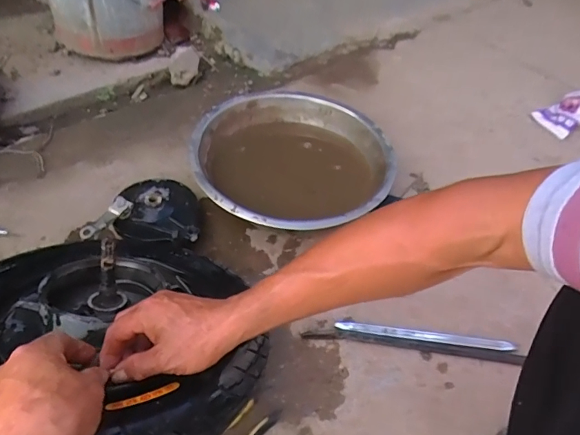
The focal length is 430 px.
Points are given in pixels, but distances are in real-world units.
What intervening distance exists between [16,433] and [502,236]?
1.126ft

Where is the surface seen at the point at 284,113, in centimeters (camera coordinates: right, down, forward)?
(-1.3, -23.4, 96.3)

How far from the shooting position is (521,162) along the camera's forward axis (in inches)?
42.61

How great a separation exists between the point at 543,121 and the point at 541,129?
0.022 metres

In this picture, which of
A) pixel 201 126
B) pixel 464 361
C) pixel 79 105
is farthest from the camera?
pixel 79 105

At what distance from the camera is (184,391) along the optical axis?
41.5cm

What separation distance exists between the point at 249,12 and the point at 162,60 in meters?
0.279

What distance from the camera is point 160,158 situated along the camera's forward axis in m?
0.931

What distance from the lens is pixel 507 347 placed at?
68.3 centimetres

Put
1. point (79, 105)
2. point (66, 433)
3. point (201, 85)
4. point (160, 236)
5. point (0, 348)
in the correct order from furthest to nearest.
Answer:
1. point (201, 85)
2. point (79, 105)
3. point (160, 236)
4. point (0, 348)
5. point (66, 433)

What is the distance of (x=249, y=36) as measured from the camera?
125.8cm

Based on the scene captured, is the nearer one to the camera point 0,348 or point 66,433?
point 66,433

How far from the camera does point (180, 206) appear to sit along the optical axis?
773mm

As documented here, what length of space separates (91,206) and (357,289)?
61.3 cm

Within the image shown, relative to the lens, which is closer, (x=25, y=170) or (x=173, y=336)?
(x=173, y=336)

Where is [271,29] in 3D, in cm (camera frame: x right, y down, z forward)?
(-5.4, -53.0, 121.2)

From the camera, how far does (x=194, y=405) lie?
41.0 cm

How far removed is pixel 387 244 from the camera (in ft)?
1.114

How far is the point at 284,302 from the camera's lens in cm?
38.6

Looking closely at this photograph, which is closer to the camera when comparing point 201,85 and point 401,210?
point 401,210

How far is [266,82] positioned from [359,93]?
0.875 feet

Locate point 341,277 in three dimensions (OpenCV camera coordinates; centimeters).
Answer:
(4.3, 5.1, 36.3)

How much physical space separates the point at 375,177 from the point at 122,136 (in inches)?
22.61
